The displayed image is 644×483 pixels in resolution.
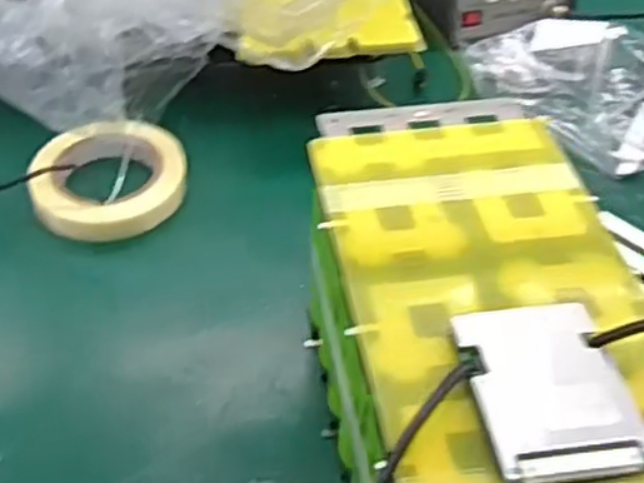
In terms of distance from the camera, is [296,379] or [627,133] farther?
[627,133]

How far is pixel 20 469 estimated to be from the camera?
47.4cm

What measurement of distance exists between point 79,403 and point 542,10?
0.547m

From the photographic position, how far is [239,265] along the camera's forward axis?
0.611m

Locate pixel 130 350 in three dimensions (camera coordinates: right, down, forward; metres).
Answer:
(-0.125, 0.071, 0.541)

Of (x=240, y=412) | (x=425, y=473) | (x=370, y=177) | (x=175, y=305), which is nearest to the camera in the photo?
(x=425, y=473)

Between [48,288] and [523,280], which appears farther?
[48,288]

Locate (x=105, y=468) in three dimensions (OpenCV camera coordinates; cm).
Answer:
(-12.5, 13.1, 47.8)

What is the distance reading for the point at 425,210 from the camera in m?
0.437

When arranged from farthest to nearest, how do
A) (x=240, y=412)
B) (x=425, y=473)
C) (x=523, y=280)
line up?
(x=240, y=412) > (x=523, y=280) > (x=425, y=473)

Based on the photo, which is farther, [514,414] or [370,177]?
[370,177]

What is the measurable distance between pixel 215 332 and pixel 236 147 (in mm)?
192

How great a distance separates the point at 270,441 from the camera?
1.632ft

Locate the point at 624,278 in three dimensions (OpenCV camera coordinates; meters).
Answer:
(0.144, 0.017, 0.408)

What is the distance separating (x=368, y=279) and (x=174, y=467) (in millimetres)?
174

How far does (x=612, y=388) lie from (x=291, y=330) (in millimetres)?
250

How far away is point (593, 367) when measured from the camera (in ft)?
1.172

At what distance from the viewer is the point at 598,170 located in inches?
26.39

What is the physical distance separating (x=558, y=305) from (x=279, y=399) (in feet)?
0.651

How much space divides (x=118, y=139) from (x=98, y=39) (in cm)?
8.3

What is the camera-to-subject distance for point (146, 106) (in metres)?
0.666

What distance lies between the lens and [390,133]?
18.93 inches

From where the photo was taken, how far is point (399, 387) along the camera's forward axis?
0.359 m
